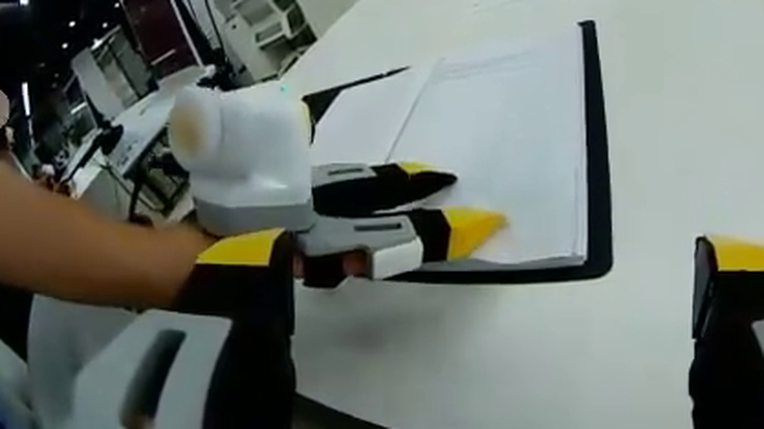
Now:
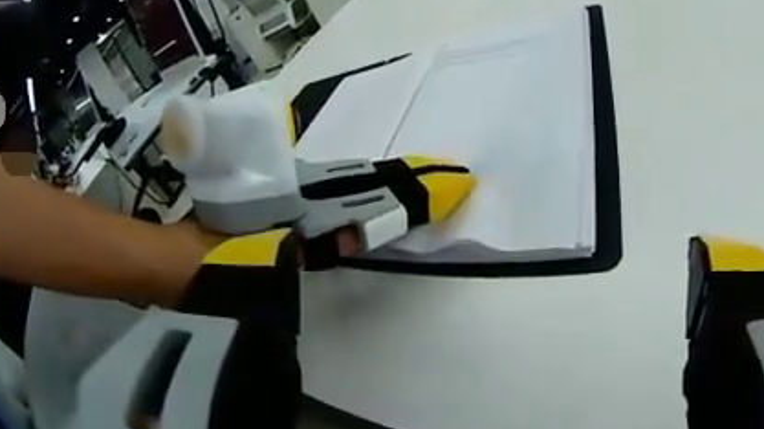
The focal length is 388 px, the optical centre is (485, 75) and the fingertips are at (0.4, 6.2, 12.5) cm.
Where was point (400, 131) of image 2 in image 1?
[398, 142]
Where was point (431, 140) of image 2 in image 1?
[430, 152]
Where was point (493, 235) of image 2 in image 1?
[492, 245]
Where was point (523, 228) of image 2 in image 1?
[519, 238]
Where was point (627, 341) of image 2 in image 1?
[622, 347]
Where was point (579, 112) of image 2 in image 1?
[573, 126]
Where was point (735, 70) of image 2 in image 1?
[725, 84]
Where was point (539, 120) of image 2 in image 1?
[534, 133]
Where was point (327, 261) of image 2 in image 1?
[329, 267]
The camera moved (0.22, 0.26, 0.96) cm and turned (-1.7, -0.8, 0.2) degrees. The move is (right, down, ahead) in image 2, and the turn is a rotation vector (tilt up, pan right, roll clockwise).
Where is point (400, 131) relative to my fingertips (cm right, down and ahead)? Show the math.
Same point in image 1: (398, 142)
Lens distortion: small
Corrected for the turn = (398, 142) rotated by (1.7, 0.8, -0.2) degrees = (404, 130)
Disparity in x = 404 − 400 = 4 px, too small to triangulate
Estimated depth ≈ 36.8 cm
Right of the camera ≈ -8.3 cm
Down from the camera ≈ 5.4 cm
From the fingertips = (right, down, depth) − fingertips = (-8.3, 5.4, 36.8) − (0.4, 6.2, 12.5) = (-8.7, -0.8, 24.3) cm
Would the fingertips close on that exact spot? no
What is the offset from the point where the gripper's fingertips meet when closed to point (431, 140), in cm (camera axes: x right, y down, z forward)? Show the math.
Same point in image 1: (430, 152)
Lens distortion: small
Corrected for the turn = (430, 152) rotated by (1.7, 0.8, -0.2) degrees = (436, 140)
Disparity in x = 436 − 431 = 5 px, too small to triangulate
Estimated depth ≈ 33.3 cm
Right of the camera = (x − centre x) × depth / focal length = (431 − 485) × 33.3 / 388 = -4.6 cm
Down from the camera = (y − centre y) × depth / focal length = (140 − 75) × 33.3 / 388 = 5.6 cm
From the fingertips = (right, down, depth) − fingertips = (-4.6, 5.6, 33.3) − (0.4, 6.2, 12.5) = (-5.0, -0.6, 20.8) cm
Would the fingertips close on that exact spot? no
